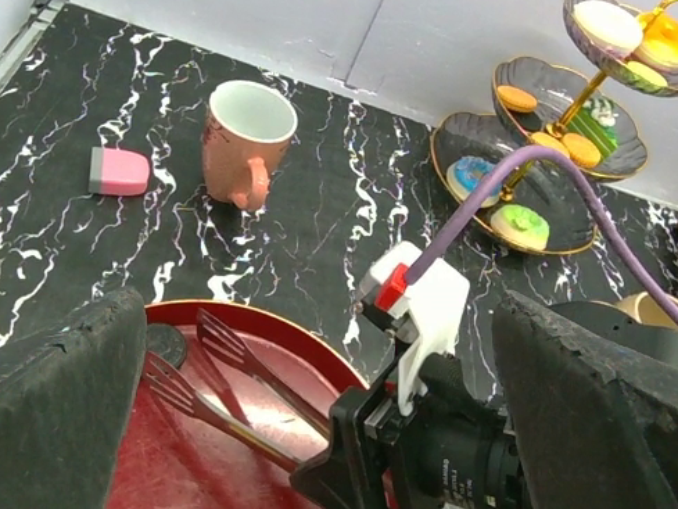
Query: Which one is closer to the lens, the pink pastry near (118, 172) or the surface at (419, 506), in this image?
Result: surface at (419, 506)
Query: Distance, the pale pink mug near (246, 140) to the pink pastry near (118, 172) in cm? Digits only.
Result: 12.9
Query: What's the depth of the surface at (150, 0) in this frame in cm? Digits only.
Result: 71.5
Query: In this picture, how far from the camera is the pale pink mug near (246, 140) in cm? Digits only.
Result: 51.3
